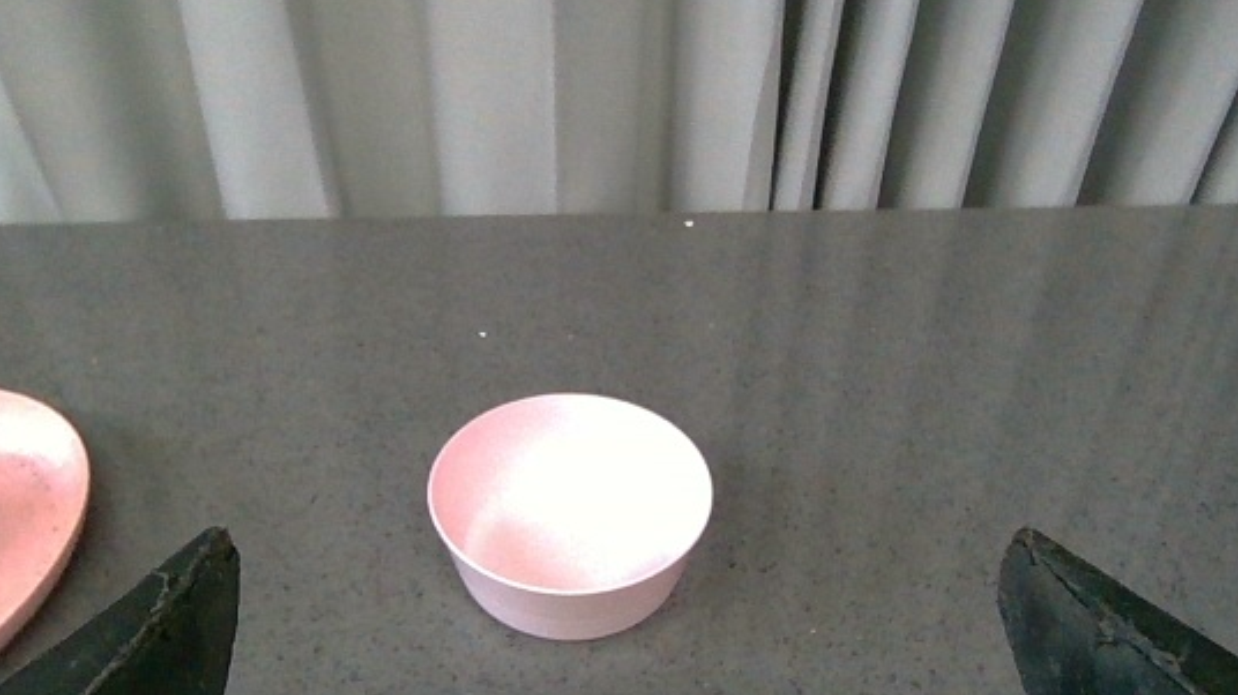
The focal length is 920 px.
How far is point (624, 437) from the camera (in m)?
0.445
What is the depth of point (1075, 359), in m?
0.555
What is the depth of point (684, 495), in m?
0.410
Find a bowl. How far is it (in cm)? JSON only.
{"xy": [571, 511], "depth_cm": 44.4}
